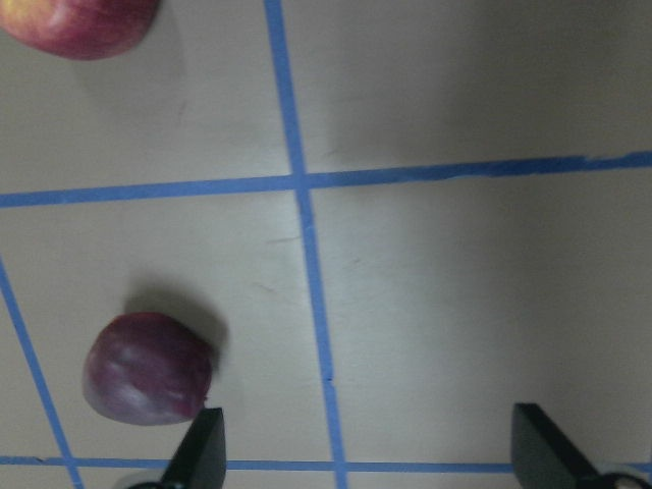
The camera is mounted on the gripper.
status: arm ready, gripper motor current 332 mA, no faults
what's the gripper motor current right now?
the gripper motor current is 332 mA.
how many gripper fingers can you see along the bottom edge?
two
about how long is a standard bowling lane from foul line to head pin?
60 feet, about 18 metres
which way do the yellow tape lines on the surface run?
the tape is blue, not yellow, and it runs both ways in a grid
Report the depth value at the spot at (148, 368). Round it.
approximately 31cm
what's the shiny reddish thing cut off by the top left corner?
an apple
